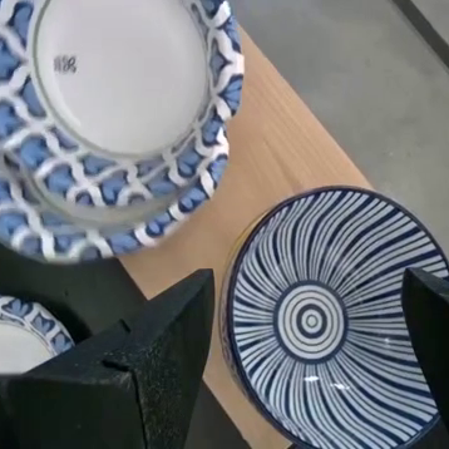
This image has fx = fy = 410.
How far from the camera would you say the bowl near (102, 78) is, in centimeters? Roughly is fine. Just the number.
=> 33
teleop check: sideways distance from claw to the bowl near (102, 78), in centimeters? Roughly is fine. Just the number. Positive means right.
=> -16
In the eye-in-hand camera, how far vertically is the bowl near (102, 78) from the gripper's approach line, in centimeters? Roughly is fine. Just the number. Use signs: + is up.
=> +5
